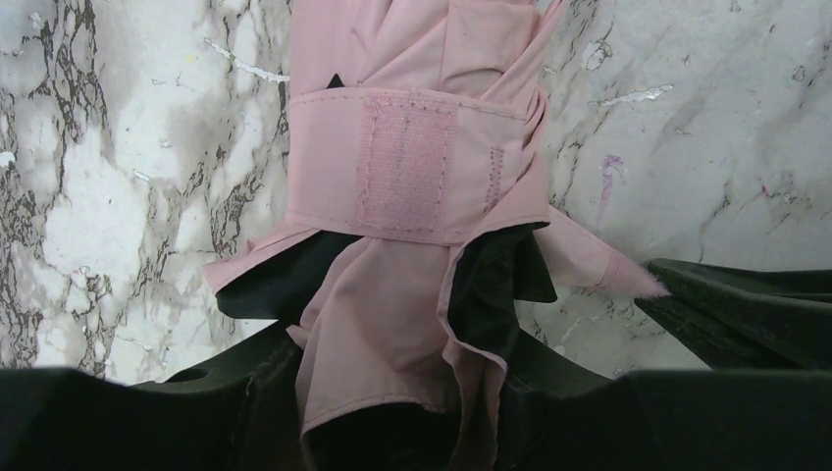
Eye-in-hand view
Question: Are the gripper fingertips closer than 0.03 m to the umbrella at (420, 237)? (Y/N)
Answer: N

